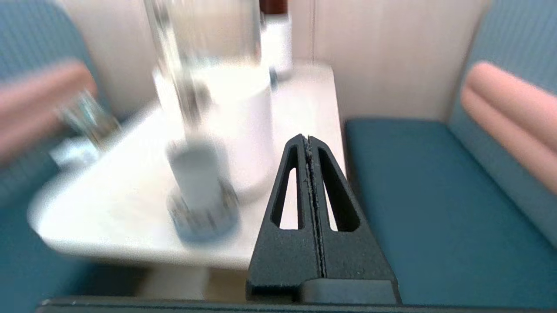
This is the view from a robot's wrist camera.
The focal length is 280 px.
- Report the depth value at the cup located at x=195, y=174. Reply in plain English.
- Roughly 0.436 m.
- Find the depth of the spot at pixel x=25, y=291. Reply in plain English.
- It's 0.722 m away.
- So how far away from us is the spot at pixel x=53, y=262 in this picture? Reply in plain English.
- About 0.793 m from the camera.
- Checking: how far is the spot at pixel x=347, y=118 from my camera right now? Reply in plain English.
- That's 1.554 m.
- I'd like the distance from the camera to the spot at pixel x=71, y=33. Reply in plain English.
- That's 1.429 m.
